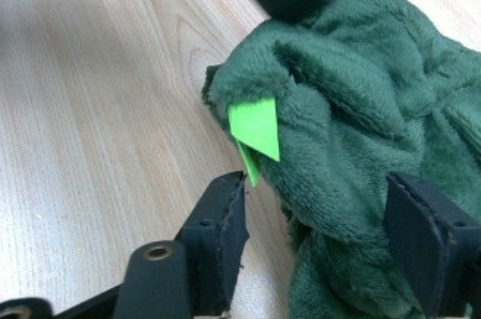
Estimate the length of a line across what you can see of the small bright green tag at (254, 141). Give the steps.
Physical size ≈ 2.1 cm
Edges: (251, 102), (257, 174)
Size in pixels = √((257 − 251)² + (174 − 102)²) = 72 px
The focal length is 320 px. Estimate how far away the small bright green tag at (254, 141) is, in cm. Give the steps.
Depth = focal length × physical size ÷ size in pixels = 320 × 2.1 ÷ 72 = 9.3 cm
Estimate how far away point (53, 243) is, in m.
0.135
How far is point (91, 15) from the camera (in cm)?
19.7
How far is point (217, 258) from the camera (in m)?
0.070
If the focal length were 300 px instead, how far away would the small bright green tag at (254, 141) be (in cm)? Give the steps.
Depth = focal length × physical size ÷ size in pixels = 300 × 2.1 ÷ 72 = 8.8 cm
